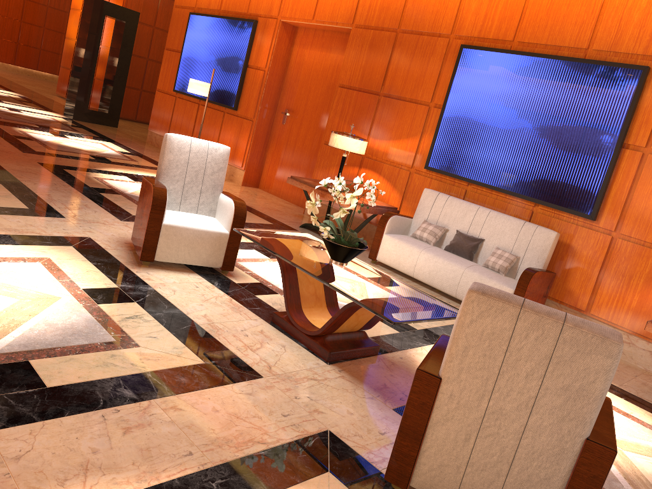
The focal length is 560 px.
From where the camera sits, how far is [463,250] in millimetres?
5766

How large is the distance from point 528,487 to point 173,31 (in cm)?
1041

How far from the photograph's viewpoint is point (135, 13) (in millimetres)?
11898

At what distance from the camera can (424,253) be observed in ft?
18.9

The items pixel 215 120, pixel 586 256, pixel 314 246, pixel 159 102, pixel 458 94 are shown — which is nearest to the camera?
pixel 314 246

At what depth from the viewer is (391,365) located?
3.63 m

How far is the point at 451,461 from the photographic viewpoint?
2.21 meters

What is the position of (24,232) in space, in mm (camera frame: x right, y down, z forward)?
(-2257, 81, 4223)

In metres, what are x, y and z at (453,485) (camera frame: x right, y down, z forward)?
(0.50, 1.04, 2.23)

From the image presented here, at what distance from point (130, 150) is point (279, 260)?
676cm

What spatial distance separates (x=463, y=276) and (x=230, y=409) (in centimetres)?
333

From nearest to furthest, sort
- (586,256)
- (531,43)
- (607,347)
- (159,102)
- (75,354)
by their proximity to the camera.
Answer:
(607,347), (75,354), (586,256), (531,43), (159,102)

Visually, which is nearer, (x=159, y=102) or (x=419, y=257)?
(x=419, y=257)

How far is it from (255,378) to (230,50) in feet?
24.5

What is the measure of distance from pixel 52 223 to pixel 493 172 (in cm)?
430

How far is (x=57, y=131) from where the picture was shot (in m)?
9.58

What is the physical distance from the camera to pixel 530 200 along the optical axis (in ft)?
18.8

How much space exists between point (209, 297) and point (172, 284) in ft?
0.96

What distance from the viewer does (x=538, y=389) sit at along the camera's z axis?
201 cm

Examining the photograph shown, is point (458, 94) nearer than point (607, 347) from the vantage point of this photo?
No

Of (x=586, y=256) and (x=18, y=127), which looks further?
(x=18, y=127)

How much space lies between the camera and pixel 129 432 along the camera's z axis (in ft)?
7.41

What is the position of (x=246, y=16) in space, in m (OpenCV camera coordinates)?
(-1.30, -3.35, 9.20)
